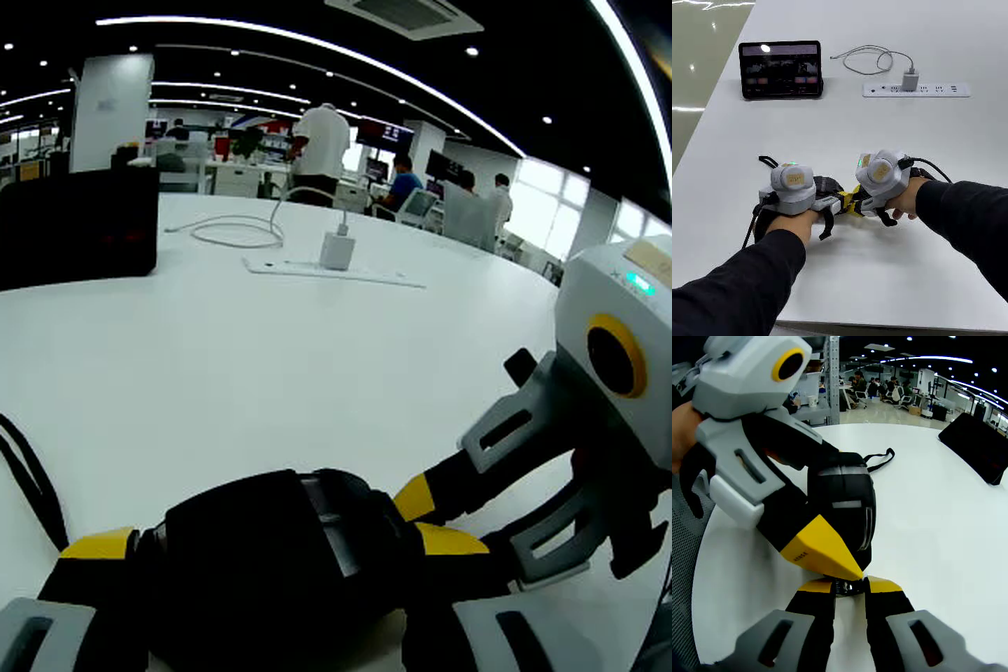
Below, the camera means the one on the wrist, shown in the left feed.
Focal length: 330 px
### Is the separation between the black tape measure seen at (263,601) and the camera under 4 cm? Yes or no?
no

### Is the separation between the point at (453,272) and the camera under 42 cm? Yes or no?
no

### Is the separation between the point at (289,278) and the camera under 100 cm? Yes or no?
yes

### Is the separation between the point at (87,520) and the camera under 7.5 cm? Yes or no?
no

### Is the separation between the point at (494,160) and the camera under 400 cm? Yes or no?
no

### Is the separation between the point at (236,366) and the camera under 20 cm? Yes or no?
no

